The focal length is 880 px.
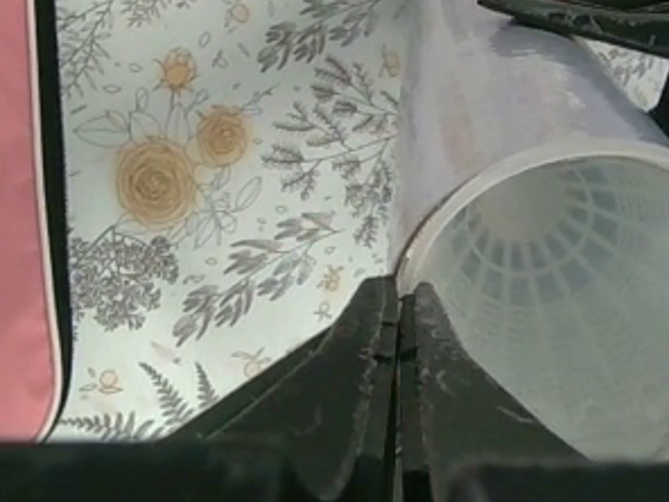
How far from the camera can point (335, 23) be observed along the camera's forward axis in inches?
18.79

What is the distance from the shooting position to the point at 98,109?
0.401m

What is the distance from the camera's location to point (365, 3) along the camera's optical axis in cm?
48.9

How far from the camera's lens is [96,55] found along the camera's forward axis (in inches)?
15.74

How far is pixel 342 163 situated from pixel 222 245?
8.5cm

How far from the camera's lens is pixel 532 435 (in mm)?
83

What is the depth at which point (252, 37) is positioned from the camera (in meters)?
0.447

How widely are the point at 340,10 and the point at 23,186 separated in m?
0.201

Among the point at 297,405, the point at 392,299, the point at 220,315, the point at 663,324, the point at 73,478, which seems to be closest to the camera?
the point at 73,478

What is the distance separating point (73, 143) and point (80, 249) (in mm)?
47

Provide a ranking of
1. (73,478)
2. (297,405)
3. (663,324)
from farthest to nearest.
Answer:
1. (663,324)
2. (297,405)
3. (73,478)

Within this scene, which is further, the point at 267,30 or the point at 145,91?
the point at 267,30

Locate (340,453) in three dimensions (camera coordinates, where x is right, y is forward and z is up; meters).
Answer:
(0.001, 0.079, -0.018)

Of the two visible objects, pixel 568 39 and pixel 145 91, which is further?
pixel 145 91

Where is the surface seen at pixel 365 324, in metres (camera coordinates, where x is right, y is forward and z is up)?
(0.004, 0.119, -0.010)

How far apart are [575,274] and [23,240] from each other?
0.846 feet

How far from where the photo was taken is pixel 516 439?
8.2cm

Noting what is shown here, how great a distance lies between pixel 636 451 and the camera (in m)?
0.160

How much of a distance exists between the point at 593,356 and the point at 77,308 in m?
0.278

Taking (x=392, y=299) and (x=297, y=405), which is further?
(x=392, y=299)

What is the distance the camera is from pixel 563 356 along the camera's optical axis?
0.172m

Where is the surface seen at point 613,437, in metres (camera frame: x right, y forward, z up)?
(0.052, 0.163, -0.035)
